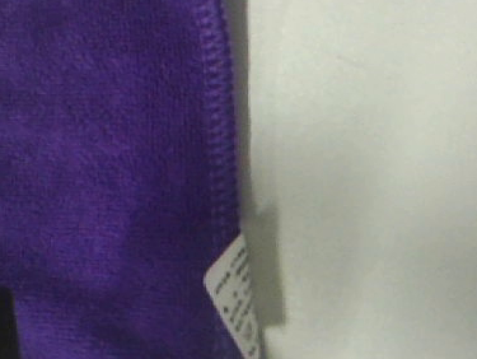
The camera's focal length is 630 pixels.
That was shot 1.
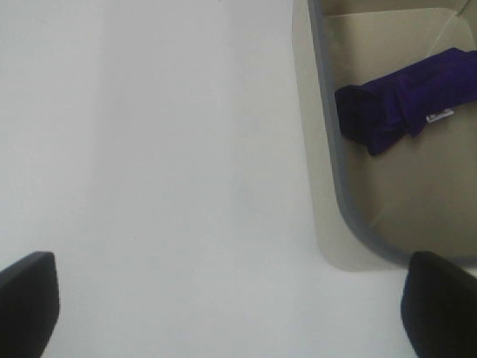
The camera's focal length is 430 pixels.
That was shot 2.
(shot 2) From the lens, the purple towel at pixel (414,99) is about 16.2 inches away.
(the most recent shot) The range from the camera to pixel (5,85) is 20.0 inches.
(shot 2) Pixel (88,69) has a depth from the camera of 20.3 inches.
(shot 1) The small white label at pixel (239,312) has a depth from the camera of 4.9 inches.
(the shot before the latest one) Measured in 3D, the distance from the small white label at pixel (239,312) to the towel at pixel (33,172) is 2.2 inches.
